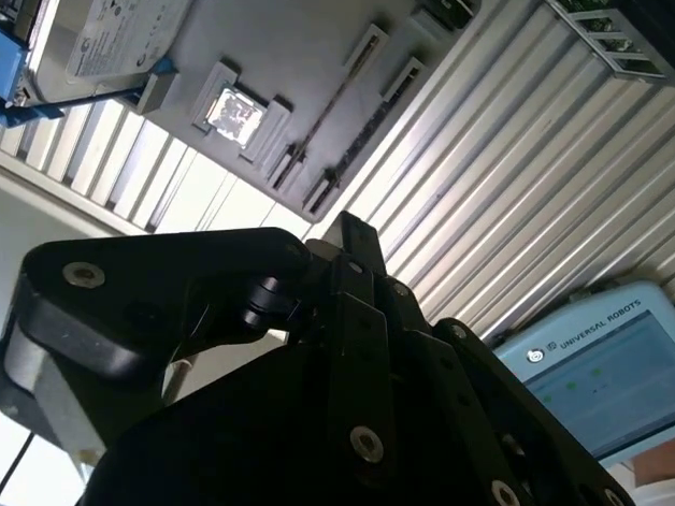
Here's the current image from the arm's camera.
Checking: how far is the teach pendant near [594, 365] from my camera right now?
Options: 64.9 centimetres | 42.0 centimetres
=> 42.0 centimetres
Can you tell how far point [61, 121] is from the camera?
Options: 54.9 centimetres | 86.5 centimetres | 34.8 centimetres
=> 34.8 centimetres
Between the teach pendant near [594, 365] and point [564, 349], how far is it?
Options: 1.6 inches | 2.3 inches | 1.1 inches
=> 1.6 inches
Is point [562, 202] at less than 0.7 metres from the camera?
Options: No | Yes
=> Yes
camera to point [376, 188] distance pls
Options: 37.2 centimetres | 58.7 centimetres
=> 37.2 centimetres
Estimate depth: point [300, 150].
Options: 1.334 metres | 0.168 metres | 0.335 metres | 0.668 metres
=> 0.335 metres
